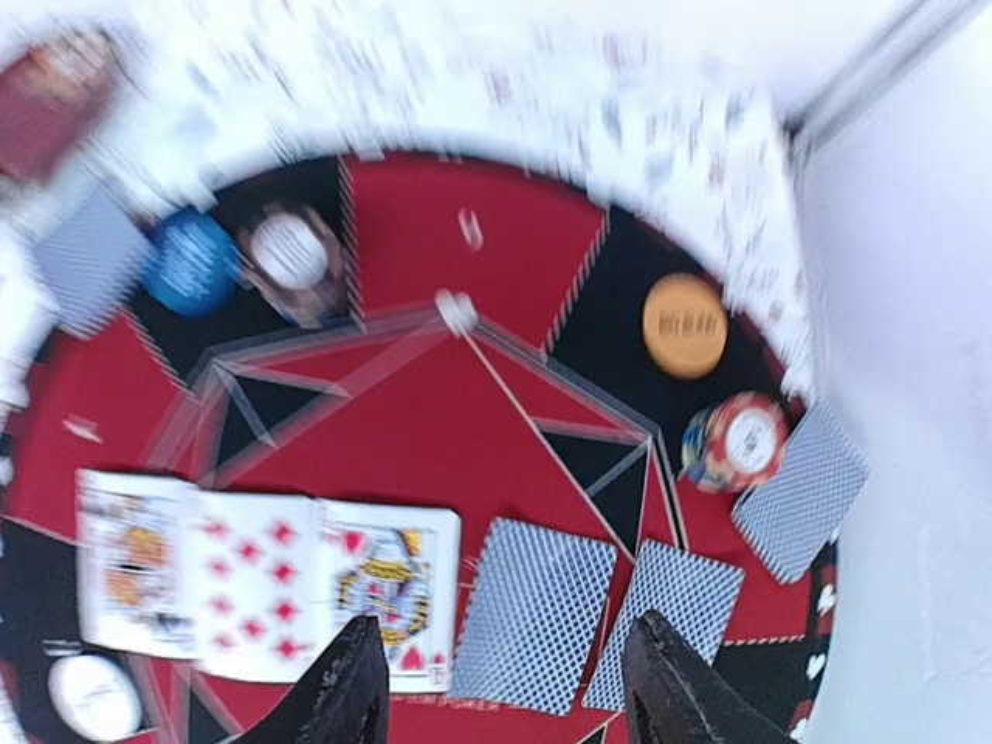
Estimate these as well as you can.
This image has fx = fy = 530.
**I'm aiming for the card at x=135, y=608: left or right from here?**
Left

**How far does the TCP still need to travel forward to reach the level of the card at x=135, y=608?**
Around 0.064 meters

